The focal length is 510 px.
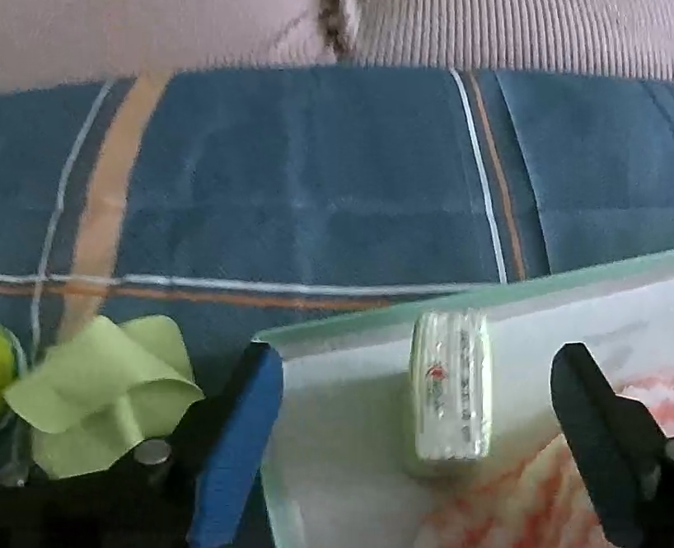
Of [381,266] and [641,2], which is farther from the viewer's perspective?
[641,2]

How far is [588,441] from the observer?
86 millimetres

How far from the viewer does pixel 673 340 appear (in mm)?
202

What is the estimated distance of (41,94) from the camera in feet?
1.011

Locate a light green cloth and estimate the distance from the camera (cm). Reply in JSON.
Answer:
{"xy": [104, 389], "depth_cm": 15.6}

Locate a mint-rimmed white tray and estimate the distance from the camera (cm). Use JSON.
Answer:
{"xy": [581, 283], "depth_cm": 19.9}

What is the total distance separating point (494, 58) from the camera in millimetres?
323

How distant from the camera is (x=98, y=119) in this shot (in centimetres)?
28.4

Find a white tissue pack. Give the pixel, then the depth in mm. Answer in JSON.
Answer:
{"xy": [453, 384], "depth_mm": 142}

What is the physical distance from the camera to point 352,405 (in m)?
0.203

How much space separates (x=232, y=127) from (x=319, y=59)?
0.122 metres

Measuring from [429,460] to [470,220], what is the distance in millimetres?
137

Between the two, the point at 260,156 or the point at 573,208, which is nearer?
the point at 573,208

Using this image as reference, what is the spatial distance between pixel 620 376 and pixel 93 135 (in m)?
0.315

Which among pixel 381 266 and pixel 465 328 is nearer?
pixel 465 328

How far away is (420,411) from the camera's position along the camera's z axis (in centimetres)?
13.9

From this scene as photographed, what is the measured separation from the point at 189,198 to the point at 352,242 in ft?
0.288

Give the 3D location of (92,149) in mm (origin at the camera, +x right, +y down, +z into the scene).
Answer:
(-148, -69, 272)

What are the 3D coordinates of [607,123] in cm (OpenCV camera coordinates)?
(16.5, -9.1, 26.8)

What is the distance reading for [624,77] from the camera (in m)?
0.307
